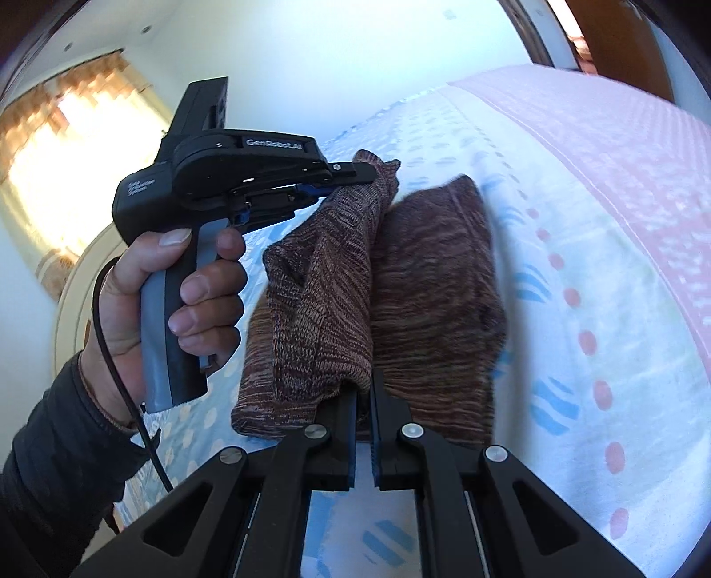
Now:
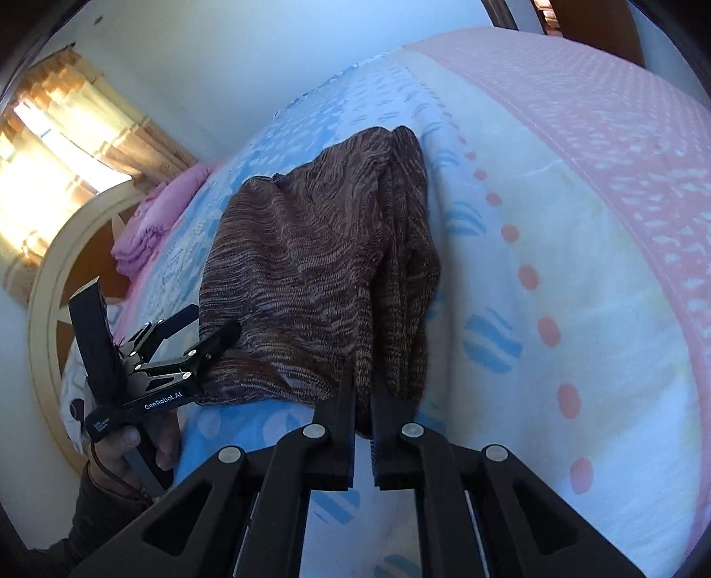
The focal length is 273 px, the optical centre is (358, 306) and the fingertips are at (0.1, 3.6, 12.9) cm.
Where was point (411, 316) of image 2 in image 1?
[480, 372]
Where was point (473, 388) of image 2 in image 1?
[536, 450]
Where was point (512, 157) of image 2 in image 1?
[571, 217]
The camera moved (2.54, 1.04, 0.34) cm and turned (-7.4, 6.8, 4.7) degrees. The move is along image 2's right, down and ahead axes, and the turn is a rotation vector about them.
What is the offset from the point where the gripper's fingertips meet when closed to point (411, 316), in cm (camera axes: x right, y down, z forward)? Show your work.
Match in image 1: (480, 372)
Lens distortion: too large to triangulate
Depth ≈ 14.0 cm
Right of the camera = (x - centre x) × depth / focal length = (411 - 358) × 14.0 / 273 = 2.7 cm
Down from the camera = (y - centre y) × depth / focal length = (316 - 306) × 14.0 / 273 = 0.5 cm
From the fingertips = (right, down, depth) - fingertips = (2.7, 0.5, 14.0) - (0.1, 3.6, 12.9) = (2.6, -3.1, 1.1) cm
Between the fingers? no
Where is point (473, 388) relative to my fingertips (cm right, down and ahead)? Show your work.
Match in image 1: (536, 450)
Lens distortion: too large to triangulate
Depth ≈ 11.2 cm
Right of the camera ≈ 5.2 cm
Down from the camera ≈ 3.7 cm
From the fingertips = (right, down, depth) - fingertips = (5.2, 3.7, 11.2) - (0.1, 3.6, 12.9) = (5.1, 0.1, -1.7) cm
Between the fingers? no
